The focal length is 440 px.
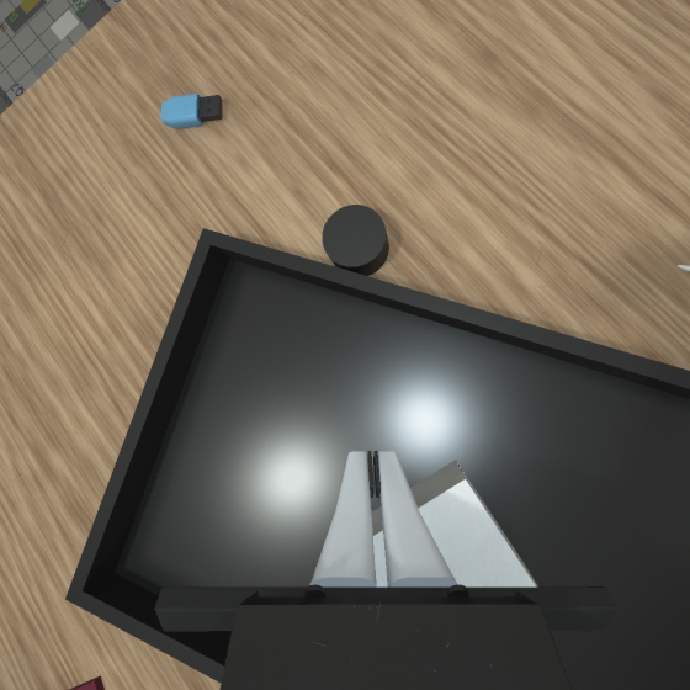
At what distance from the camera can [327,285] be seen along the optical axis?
0.212m

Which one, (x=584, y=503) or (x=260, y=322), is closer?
(x=584, y=503)

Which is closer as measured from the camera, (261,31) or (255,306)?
(255,306)

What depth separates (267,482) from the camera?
21.4 cm

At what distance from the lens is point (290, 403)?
8.53 inches

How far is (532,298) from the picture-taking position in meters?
0.205

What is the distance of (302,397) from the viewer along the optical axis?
0.709 ft

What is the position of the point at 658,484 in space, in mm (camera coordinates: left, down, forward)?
(-131, 58, 184)

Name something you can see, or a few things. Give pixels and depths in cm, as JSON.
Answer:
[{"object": "tray", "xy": [414, 388], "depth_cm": 20.7}, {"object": "cap", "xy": [356, 239], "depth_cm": 20.4}, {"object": "plug", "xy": [191, 110], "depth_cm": 24.1}]

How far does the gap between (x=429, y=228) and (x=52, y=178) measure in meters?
0.225

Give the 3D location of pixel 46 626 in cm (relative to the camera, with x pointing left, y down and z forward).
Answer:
(15.5, 14.6, 22.9)

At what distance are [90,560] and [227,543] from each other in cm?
6.1

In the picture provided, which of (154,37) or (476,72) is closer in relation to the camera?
(476,72)

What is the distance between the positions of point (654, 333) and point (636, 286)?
0.87 inches

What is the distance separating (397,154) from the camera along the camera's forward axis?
8.89 inches

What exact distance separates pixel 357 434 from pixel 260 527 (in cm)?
6.5

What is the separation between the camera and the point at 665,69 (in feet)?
0.680

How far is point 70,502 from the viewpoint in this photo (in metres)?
0.235
